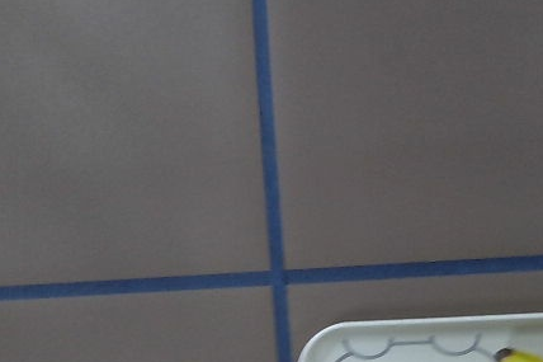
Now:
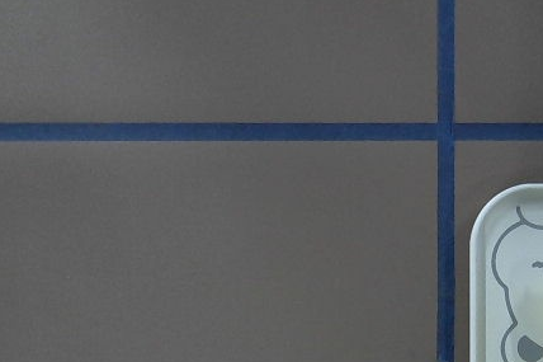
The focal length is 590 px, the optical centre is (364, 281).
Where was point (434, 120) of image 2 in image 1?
[268, 268]
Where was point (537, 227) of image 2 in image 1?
[364, 358]
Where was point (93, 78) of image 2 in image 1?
out of view
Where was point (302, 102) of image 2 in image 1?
[158, 261]
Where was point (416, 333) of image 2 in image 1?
out of view
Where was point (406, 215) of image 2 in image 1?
[249, 352]
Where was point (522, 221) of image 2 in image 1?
[349, 352]
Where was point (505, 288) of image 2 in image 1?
out of view
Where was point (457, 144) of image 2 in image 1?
[289, 287]
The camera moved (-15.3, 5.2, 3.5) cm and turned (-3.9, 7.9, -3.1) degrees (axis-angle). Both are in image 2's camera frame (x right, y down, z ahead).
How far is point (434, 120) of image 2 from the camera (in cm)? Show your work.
In image 1: (268, 268)
Lens distortion: small
Corrected for the turn = (268, 268) rotated by (3.9, -7.9, 3.1) degrees = (183, 219)
Disparity in x = 183 - 434 = -251 px
Pixels from centre = 183 - 364 = -181 px
Depth = (focal length × move right - pixels from centre × move ahead) / disparity = (590 × (-15.3) - (-181) × 3.5) / (-251) = (-9027 - (-633.5)) / (-251) = -8393.5 / (-251) = 33.4 cm
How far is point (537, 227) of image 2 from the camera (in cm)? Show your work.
In image 1: (364, 358)
Lens distortion: small
Corrected for the turn = (364, 358) rotated by (3.9, -7.9, 3.1) degrees = (279, 316)
Disparity in x = 279 - 537 = -258 px
Pixels from centre = 279 - 364 = -85 px
Depth = (focal length × move right - pixels from centre × move ahead) / disparity = (590 × (-15.3) - (-85) × 3.5) / (-258) = (-9027 - (-297.5)) / (-258) = -8729.5 / (-258) = 33.8 cm
